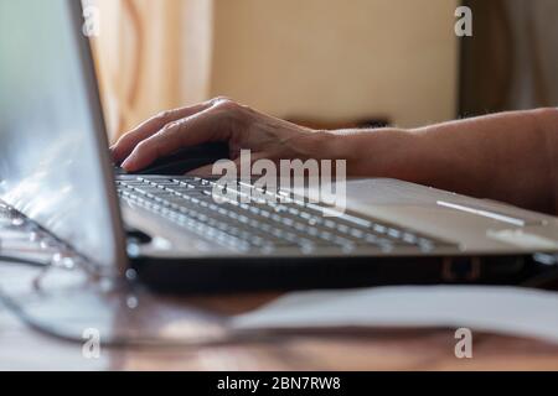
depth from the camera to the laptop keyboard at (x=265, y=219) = 0.601 metres.
